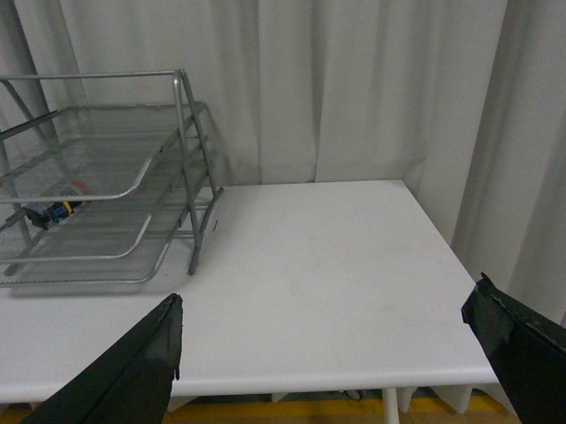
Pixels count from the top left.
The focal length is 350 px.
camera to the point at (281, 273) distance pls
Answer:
About 20.5 in.
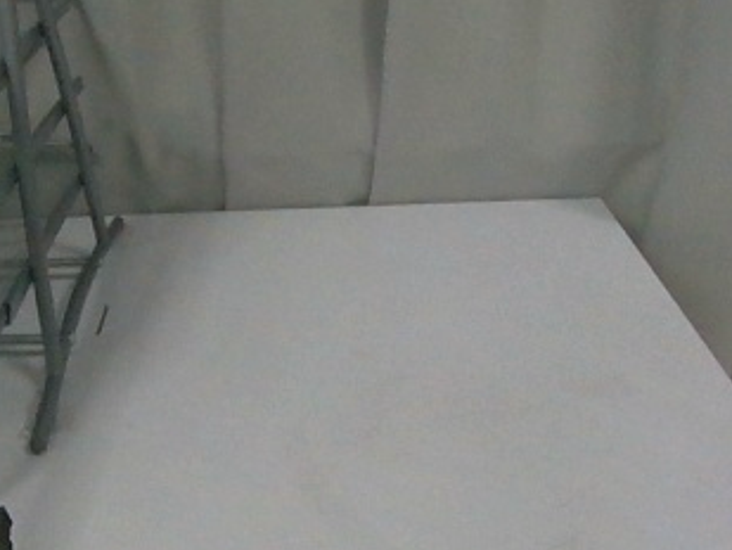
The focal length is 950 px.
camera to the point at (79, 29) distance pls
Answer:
About 26.2 in.
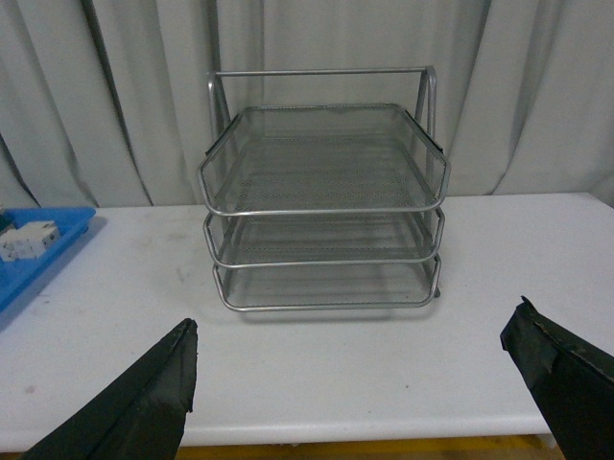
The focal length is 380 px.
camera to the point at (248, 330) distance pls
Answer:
About 18.3 in.
